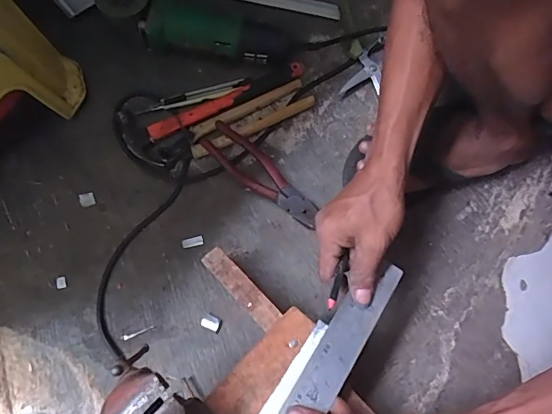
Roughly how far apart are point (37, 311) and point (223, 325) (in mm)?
225

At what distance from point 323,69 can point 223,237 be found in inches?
11.43

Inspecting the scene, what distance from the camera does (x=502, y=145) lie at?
51.4cm

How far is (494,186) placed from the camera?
608 millimetres

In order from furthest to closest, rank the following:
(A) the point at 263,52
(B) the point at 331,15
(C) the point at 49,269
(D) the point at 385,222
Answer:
1. (B) the point at 331,15
2. (A) the point at 263,52
3. (C) the point at 49,269
4. (D) the point at 385,222

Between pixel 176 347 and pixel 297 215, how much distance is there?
0.216m

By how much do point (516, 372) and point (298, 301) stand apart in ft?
0.857

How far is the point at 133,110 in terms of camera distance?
1.934 ft

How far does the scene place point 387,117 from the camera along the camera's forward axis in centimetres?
42.1

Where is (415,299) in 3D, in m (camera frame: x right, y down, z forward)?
(0.171, 0.113, 0.558)

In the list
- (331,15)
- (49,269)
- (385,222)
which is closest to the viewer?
(385,222)

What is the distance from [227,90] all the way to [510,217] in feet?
1.380

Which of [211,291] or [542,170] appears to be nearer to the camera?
[211,291]

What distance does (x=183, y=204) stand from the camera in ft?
1.868

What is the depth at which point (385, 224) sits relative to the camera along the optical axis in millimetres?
410

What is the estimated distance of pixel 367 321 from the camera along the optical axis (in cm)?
43.0

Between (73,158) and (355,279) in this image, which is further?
(73,158)

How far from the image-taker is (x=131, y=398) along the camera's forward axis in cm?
33.9

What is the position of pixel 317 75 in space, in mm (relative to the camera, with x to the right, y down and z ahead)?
(60, -194, 631)

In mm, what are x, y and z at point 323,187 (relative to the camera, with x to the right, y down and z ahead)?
(62, -27, 587)

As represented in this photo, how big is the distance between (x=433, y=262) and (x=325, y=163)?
0.187m

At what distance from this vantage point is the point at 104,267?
0.547 m

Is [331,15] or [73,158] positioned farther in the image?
[331,15]
